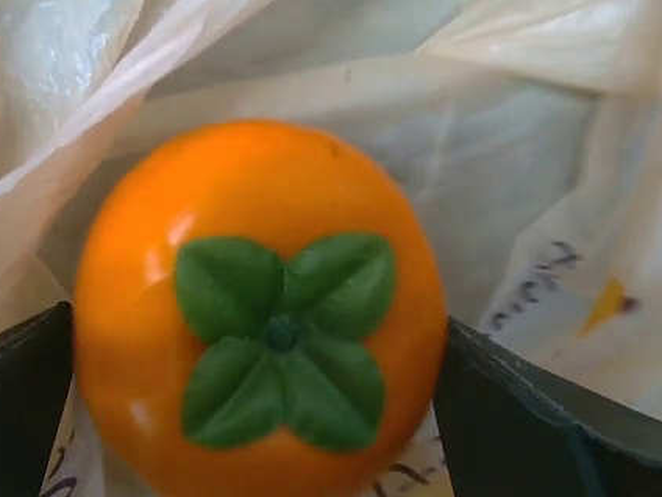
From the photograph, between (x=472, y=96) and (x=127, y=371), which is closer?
(x=127, y=371)

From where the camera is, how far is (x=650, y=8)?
15.9 centimetres

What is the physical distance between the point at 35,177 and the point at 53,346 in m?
0.043

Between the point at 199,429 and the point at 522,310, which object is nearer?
the point at 199,429

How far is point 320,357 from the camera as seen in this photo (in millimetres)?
110

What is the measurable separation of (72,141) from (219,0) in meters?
0.038

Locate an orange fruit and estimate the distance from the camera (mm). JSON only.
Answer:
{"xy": [258, 319], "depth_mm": 108}

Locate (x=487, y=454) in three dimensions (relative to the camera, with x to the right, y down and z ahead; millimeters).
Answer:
(28, 36, 110)

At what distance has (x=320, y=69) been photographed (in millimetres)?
165

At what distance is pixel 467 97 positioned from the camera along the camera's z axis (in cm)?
17.7

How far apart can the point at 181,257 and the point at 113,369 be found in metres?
0.025

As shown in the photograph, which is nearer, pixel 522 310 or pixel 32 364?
pixel 32 364

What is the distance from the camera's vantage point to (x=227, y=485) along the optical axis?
109 mm

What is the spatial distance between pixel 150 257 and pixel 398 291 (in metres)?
0.047

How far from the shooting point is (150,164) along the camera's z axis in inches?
4.57

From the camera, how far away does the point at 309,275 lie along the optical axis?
0.109 metres

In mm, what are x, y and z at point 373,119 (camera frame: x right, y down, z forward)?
(12, -36, 171)

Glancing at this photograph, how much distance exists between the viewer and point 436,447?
0.146m
